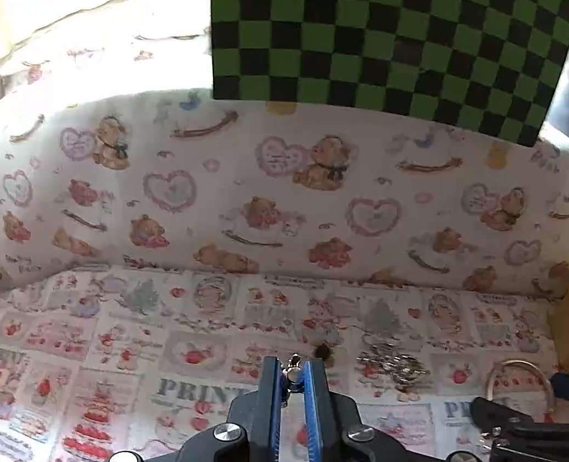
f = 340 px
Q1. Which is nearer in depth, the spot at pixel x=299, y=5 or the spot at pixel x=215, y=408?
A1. the spot at pixel x=299, y=5

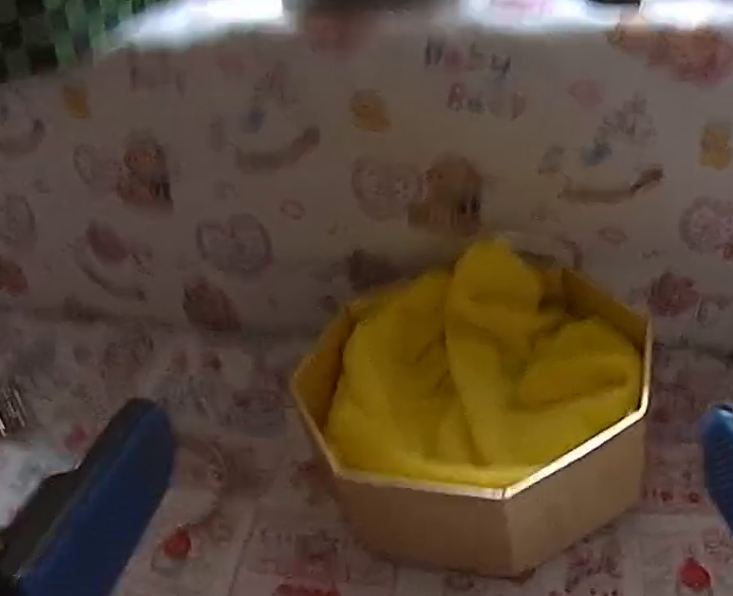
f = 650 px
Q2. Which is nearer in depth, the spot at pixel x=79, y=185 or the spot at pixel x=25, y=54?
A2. the spot at pixel x=25, y=54

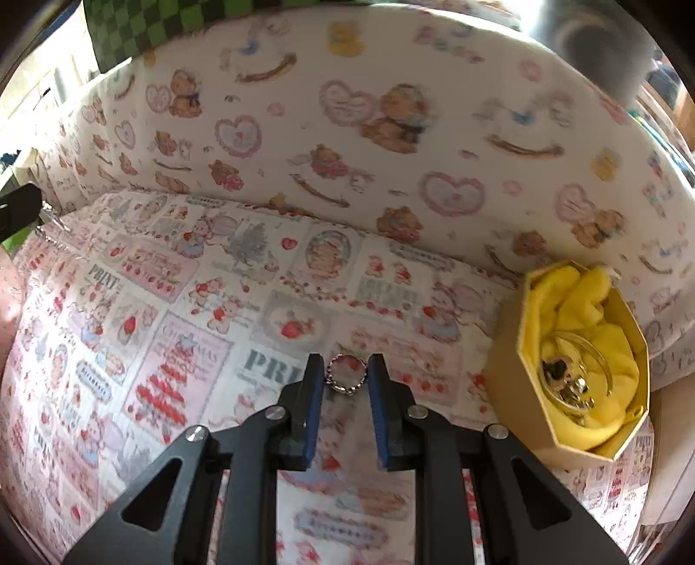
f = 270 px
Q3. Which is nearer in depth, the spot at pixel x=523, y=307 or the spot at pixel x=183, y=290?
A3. the spot at pixel x=523, y=307

